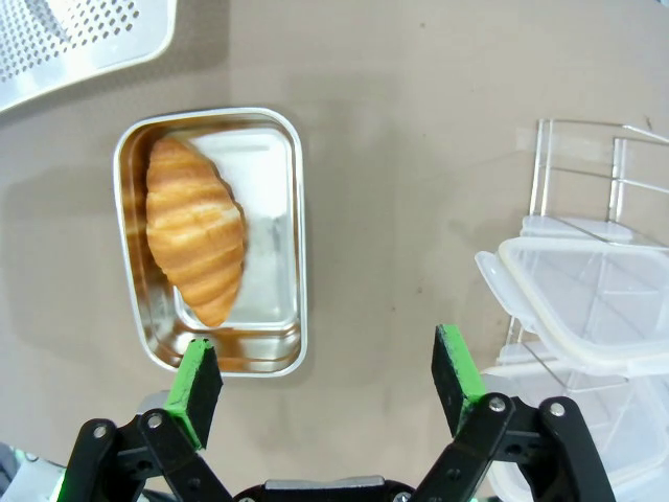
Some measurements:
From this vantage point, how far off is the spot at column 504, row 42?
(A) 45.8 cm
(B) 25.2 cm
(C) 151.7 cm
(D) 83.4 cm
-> B
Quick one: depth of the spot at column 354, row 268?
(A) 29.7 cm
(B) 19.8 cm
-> A
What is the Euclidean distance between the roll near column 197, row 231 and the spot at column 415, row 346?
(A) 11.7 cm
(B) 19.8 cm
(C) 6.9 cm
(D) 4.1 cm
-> B
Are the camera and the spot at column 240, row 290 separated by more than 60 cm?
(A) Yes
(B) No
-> B
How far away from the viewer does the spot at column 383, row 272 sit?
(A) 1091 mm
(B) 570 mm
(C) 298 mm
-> C
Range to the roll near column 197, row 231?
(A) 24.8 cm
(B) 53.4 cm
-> A
